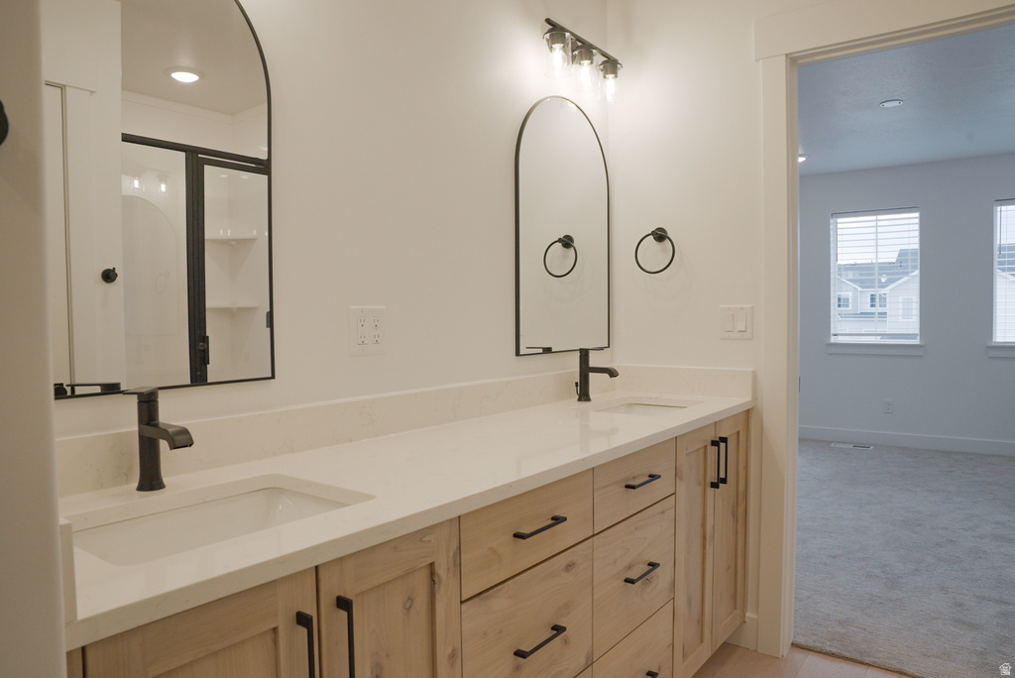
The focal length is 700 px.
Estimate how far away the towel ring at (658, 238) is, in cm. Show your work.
Edge pixels: (655, 227), (655, 274)
Actual size ~ 17.7 cm
Size in the image = 274 - 227 = 47 px
Depth = focal length * actual size / size in the image = 700 * 17.7 / 47 = 263.6 cm
